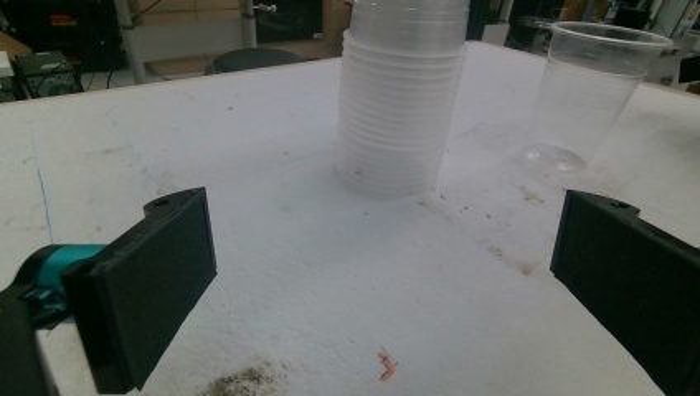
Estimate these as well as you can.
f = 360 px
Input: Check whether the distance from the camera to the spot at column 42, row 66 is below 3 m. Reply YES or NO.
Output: YES.
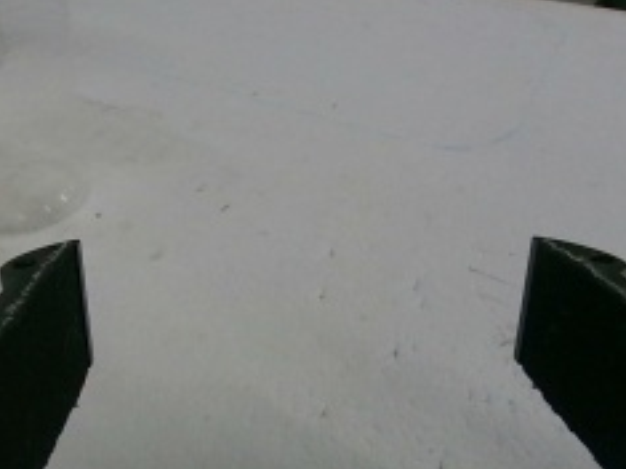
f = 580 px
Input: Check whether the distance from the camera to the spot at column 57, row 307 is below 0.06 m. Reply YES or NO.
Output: NO.
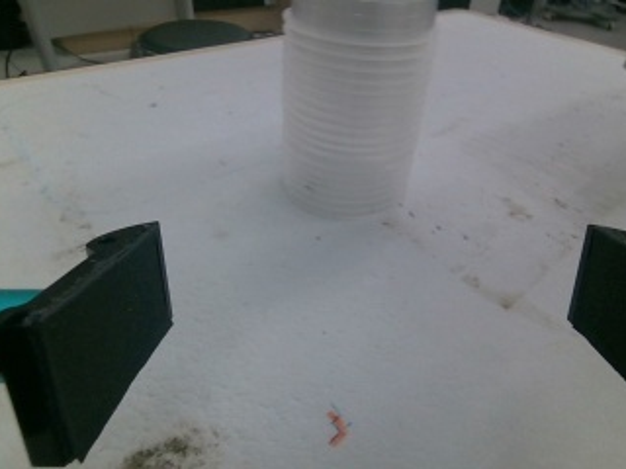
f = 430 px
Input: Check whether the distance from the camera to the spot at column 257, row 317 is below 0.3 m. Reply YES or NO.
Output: YES.
